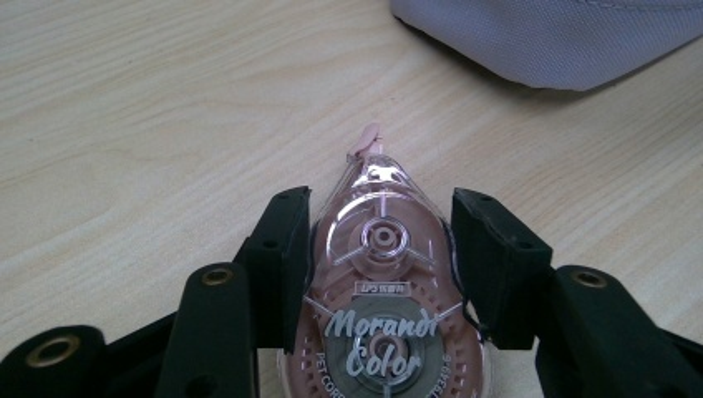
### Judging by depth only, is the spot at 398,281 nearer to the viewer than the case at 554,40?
yes

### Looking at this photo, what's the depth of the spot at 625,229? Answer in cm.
11.7 cm

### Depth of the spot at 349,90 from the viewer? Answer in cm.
14.5 cm

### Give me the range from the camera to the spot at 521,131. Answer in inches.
5.3 in

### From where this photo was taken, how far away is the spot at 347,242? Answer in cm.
8.9 cm

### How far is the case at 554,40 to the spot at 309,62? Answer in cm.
9.5 cm

